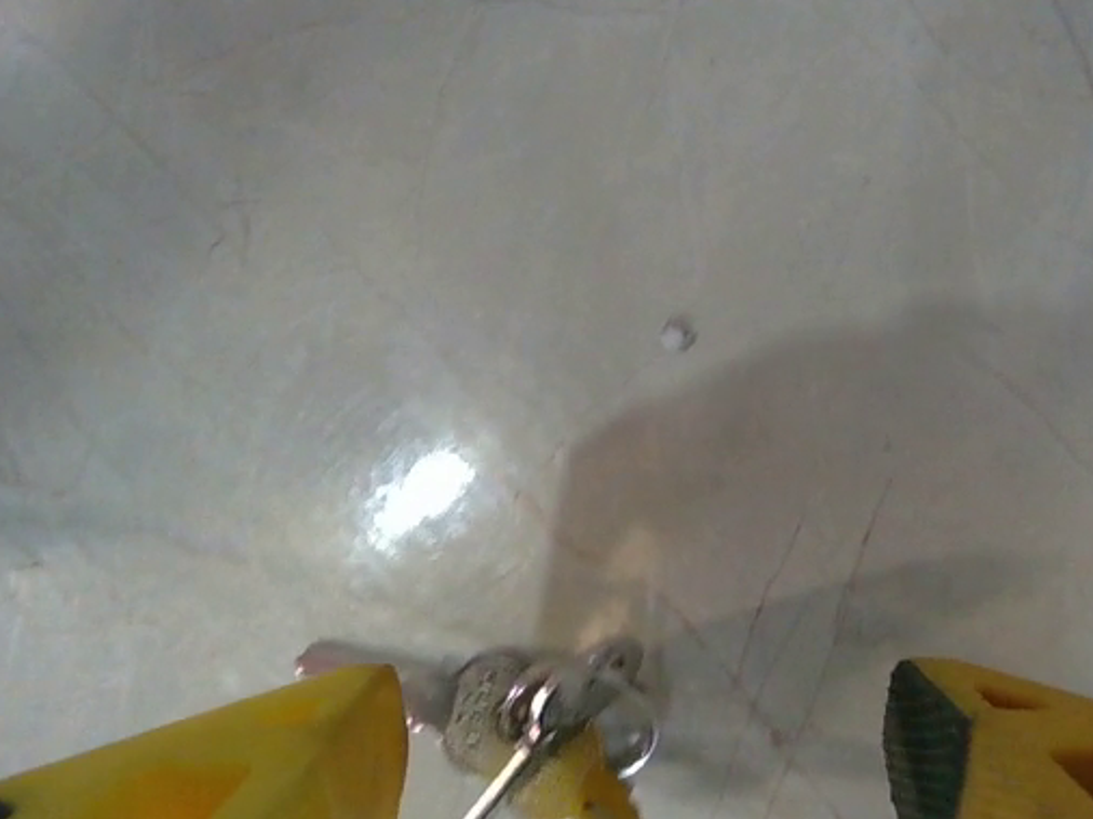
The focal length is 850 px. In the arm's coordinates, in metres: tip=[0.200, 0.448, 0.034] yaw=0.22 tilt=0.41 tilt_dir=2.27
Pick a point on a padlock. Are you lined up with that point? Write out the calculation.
Padlock: pixel (480, 707)
Going straight down, the gripper lands at: (675, 644)
Error right in the picture ≈ -0.026 m
Error up in the picture ≈ -0.010 m
Picture right, in the arm's axes = (cos(yaw), sin(yaw)) = (cos(0.22), sin(0.22)) = (0.976, 0.218)
Picture up, in the arm's axes = (-sin(yaw), cos(yaw)) = (-0.218, 0.976)
Move = error right × picture right + error up × picture up = -0.026 × (0.976, 0.218) + (-0.010) × (-0.218, 0.976) = (-0.023, -0.015) m
Goal = tip + move = (0.200, 0.448) + (-0.023, -0.015) = (0.177, 0.433) m
Distance to move = √((-0.023)² + (-0.015)²) = 0.027 m
Lined up (within 0.02 m)? 0.027 ≥ 0.02, so no
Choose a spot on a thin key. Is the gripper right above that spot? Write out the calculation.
Thin key: pixel (482, 798)
Going straight down, the gripper lands at: (675, 644)
Error right in the picture ≈ -0.026 m
Error up in the picture ≈ -0.023 m
Picture right, in the arm's axes = (cos(yaw), sin(yaw)) = (cos(0.22), sin(0.22)) = (0.976, 0.218)
Picture up, in the arm's axes = (-sin(yaw), cos(yaw)) = (-0.218, 0.976)
Move = error right × picture right + error up × picture up = -0.026 × (0.976, 0.218) + (-0.023) × (-0.218, 0.976) = (-0.020, -0.028) m
Goal = tip + move = (0.200, 0.448) + (-0.020, -0.028) = (0.180, 0.420) m
Distance to move = √((-0.020)² + (-0.028)²) = 0.034 m
Lined up (within 0.02 m)? 0.034 ≥ 0.02, so no
